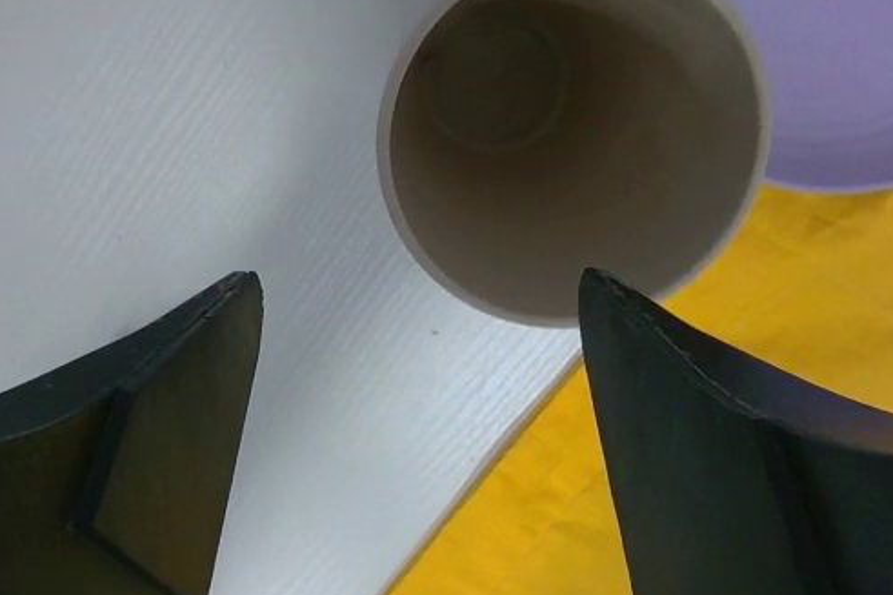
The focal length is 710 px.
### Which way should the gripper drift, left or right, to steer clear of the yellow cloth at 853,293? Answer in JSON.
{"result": "left"}

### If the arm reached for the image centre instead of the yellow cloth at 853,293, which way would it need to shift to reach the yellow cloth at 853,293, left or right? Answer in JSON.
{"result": "right"}

